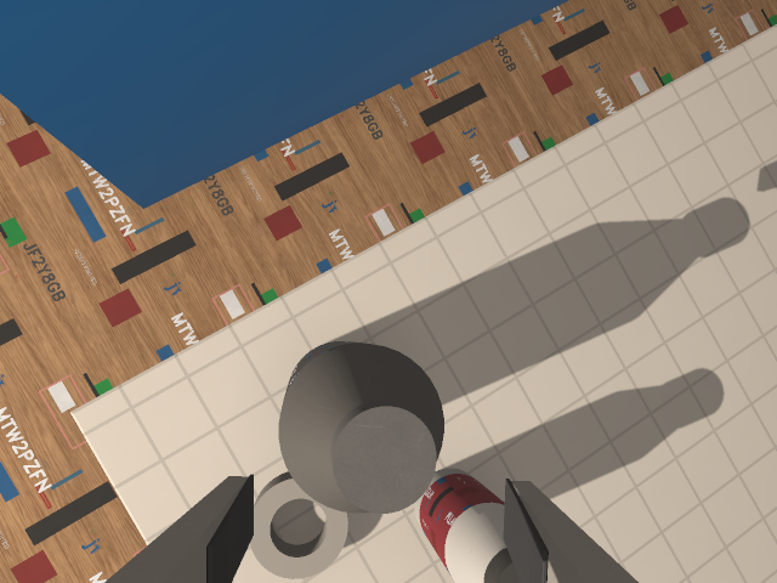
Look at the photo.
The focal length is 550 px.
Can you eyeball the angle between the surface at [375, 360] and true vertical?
28 degrees
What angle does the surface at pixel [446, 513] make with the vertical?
0 degrees
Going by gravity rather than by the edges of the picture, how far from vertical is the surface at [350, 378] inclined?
27 degrees
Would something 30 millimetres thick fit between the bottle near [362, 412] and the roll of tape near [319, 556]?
no
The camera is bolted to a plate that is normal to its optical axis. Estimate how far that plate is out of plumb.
80 degrees
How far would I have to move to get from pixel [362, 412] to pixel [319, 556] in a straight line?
194 millimetres
